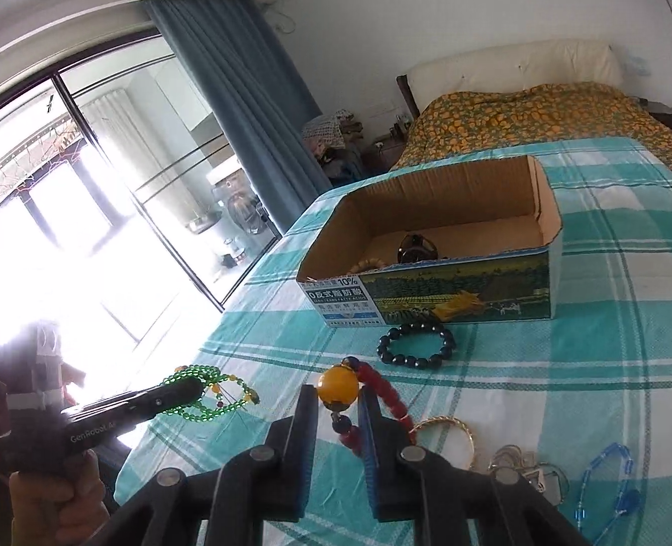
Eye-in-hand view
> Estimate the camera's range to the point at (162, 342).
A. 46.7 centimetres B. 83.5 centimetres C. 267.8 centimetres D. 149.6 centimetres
C.
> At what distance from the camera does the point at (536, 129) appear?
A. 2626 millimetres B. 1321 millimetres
B.
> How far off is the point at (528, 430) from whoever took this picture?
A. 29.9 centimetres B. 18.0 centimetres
B.
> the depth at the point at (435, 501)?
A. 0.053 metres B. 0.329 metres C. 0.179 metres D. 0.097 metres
A.
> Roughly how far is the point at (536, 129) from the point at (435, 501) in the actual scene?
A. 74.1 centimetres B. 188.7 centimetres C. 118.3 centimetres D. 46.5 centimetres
B.
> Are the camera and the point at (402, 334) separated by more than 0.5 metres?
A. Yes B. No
B.
